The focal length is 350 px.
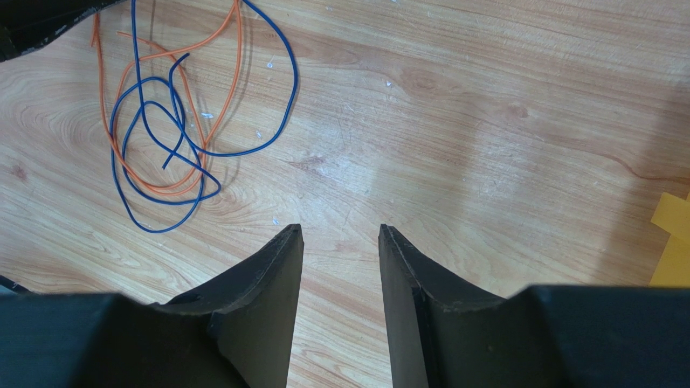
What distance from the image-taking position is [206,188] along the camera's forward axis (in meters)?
0.231

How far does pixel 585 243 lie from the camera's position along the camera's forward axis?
168 mm

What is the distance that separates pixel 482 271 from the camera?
18.7 centimetres

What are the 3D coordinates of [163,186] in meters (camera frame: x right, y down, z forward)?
(-0.124, -0.004, 0.242)

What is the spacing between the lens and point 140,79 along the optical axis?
0.226 meters

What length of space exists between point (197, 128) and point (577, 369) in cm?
22.0

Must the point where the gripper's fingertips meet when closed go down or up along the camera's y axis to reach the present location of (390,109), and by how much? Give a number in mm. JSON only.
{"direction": "up", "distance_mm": 61}

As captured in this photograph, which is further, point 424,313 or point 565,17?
point 565,17

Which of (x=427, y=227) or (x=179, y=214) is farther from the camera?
(x=179, y=214)

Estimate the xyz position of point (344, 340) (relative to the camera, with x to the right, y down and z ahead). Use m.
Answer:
(0.002, 0.096, 0.226)

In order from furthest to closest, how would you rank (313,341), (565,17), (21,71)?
(21,71) > (313,341) > (565,17)

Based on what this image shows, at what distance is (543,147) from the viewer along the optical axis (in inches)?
6.46

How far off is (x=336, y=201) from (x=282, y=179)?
0.036m

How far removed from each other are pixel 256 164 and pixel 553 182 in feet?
0.533

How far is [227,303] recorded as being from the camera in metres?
0.068

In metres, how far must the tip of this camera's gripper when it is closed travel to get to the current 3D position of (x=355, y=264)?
0.067

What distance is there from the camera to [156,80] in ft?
0.729

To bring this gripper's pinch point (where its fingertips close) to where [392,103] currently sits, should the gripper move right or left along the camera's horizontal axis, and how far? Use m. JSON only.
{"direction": "right", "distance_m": 0.027}

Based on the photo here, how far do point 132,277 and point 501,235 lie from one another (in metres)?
0.270

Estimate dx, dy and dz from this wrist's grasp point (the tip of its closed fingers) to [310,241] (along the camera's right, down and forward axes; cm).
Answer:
(-1.8, 1.3, 6.6)

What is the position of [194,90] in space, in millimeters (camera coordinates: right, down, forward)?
(-91, -64, 216)

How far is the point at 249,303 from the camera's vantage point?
7.0 centimetres

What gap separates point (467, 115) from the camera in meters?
0.171

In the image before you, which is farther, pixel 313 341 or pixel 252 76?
pixel 313 341

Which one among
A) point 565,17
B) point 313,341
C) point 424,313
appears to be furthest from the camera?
point 313,341

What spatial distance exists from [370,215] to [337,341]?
0.091 m

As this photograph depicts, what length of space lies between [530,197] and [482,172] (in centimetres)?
2.6
